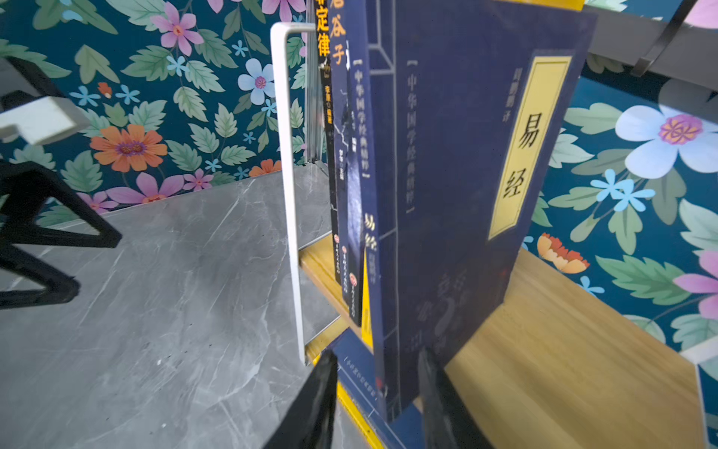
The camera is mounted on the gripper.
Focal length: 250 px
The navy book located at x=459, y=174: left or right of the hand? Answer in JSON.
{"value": "right"}
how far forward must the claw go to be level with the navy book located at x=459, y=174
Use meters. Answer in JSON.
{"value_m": 0.046}
